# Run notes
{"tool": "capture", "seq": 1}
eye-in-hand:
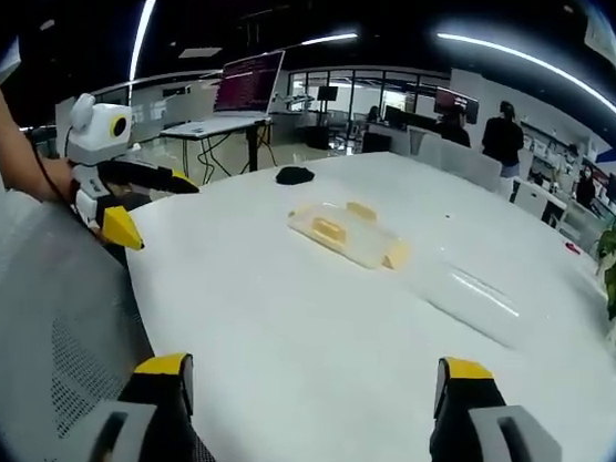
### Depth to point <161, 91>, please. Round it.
414 cm.

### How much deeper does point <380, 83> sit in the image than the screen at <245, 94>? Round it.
389 cm.

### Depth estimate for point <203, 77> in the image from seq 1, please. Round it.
449 cm.

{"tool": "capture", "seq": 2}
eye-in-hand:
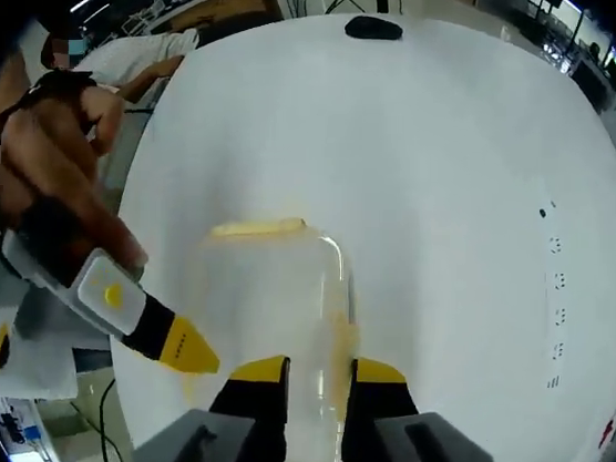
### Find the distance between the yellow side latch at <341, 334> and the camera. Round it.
19 cm.

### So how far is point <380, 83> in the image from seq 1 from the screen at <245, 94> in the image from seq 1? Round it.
531 cm.

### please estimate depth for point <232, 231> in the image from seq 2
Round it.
23 cm.

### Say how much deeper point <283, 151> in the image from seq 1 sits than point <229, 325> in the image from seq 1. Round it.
432 cm.

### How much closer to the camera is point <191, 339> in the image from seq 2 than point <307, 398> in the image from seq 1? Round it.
6 cm.

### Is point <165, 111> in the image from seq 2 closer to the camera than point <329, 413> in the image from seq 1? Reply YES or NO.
NO.

